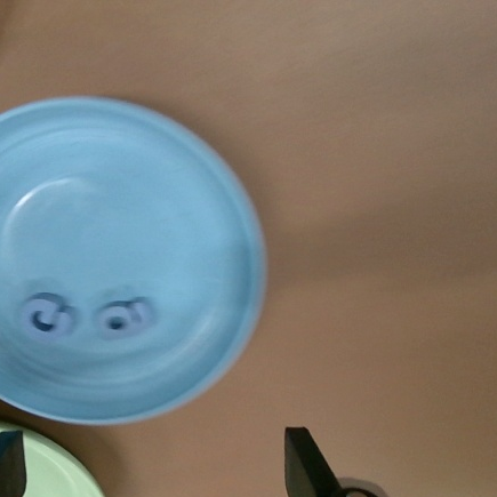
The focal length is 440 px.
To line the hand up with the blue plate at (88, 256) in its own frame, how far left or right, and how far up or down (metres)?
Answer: 0.047 metres to the left and 0.059 metres up
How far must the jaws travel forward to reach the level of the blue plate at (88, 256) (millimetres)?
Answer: 115 millimetres
